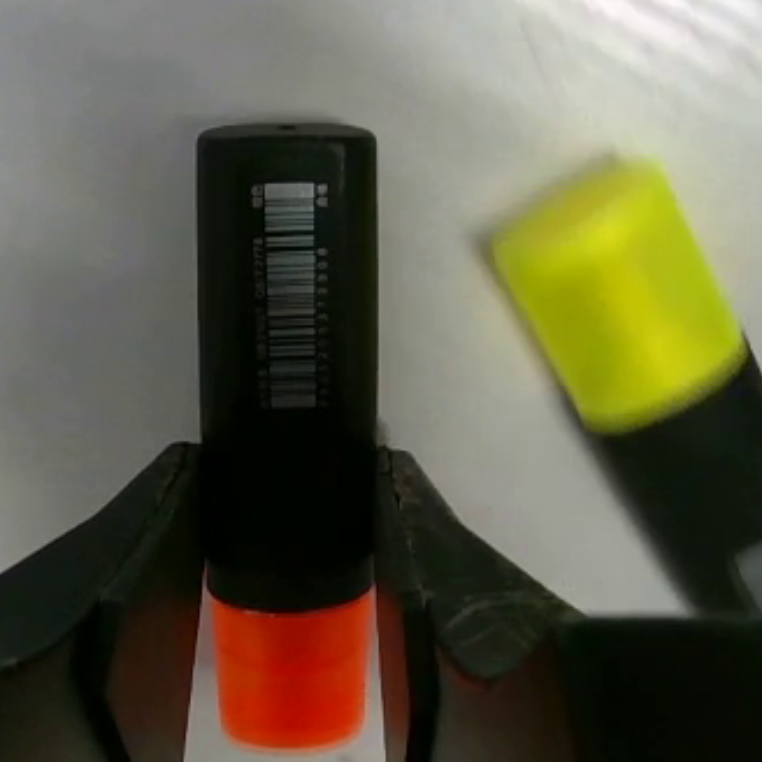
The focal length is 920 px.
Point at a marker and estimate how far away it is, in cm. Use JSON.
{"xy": [602, 266], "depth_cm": 13.0}
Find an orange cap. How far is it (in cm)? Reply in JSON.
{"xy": [291, 670], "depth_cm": 13.6}
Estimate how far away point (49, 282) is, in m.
0.145
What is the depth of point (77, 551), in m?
0.098
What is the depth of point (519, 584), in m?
0.089
